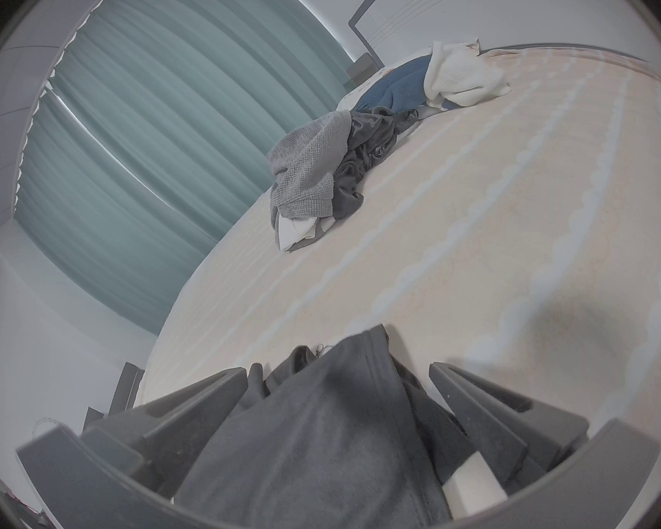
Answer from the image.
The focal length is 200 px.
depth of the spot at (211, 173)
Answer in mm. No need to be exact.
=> 1243mm
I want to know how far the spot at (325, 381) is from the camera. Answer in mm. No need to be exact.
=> 115mm
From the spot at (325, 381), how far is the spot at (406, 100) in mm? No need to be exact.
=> 436mm
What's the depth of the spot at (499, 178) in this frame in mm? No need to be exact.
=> 140mm
